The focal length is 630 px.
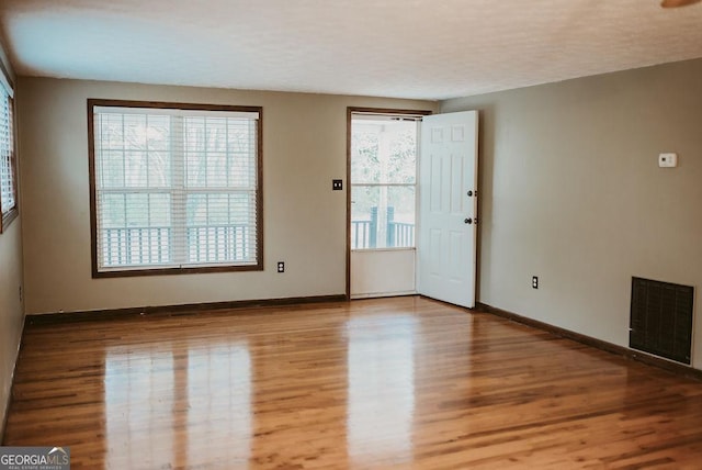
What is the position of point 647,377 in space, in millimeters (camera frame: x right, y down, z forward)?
(2049, 981, 4363)

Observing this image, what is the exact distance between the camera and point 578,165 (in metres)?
5.26

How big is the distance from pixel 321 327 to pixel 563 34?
319cm

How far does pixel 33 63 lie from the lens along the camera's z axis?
4.86m

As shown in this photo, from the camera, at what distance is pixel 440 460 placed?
303 centimetres

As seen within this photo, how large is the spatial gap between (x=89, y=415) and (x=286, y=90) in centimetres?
380

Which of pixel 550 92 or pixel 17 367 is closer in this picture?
pixel 17 367

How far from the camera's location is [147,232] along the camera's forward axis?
20.1ft

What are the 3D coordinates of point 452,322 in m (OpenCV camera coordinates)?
(0.95, 0.82, 5.93)

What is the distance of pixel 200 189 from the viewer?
6.26 metres

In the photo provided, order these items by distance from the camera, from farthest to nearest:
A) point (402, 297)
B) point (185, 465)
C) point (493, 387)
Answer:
point (402, 297)
point (493, 387)
point (185, 465)

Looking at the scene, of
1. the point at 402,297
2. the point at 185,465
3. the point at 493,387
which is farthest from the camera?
the point at 402,297

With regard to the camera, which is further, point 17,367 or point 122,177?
point 122,177

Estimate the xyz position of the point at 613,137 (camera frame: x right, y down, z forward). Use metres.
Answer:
(2.05, -0.76, 4.93)

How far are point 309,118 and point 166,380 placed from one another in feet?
10.9

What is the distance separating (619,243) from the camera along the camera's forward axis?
491 cm

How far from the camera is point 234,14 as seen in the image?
335 centimetres

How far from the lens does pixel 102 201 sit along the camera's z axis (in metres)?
5.92

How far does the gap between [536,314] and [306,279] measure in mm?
2382

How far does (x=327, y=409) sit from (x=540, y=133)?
3.31 m

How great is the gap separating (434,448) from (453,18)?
2.23 m

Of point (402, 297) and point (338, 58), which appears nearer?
point (338, 58)

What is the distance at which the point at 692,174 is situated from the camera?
4332 millimetres
